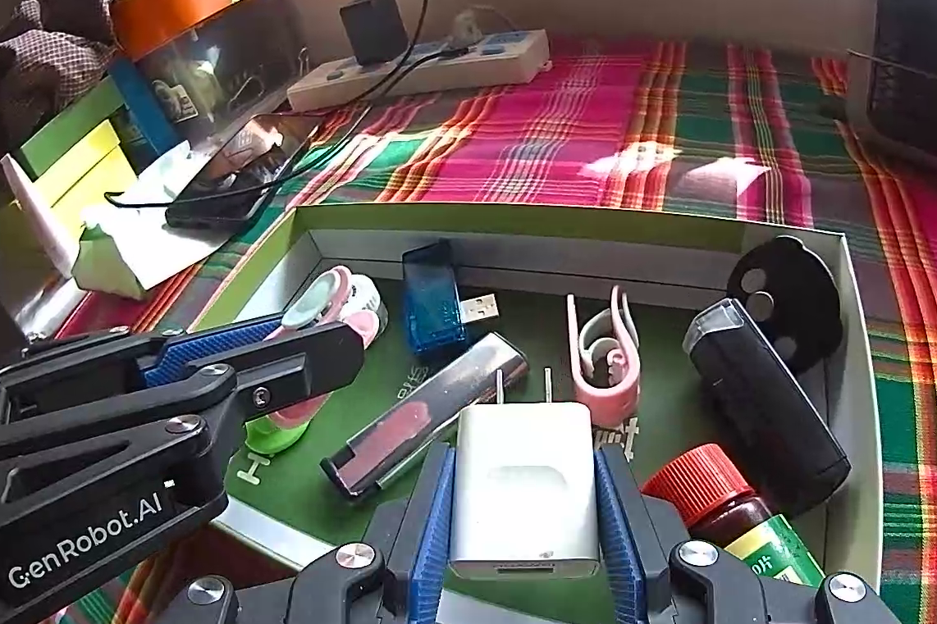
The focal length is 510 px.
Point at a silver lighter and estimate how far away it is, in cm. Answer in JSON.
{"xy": [433, 418], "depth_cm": 16.1}
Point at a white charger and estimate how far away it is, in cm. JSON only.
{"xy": [525, 488], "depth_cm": 10.8}
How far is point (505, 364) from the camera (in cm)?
17.0
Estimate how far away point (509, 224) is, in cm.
19.7
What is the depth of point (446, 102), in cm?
36.3
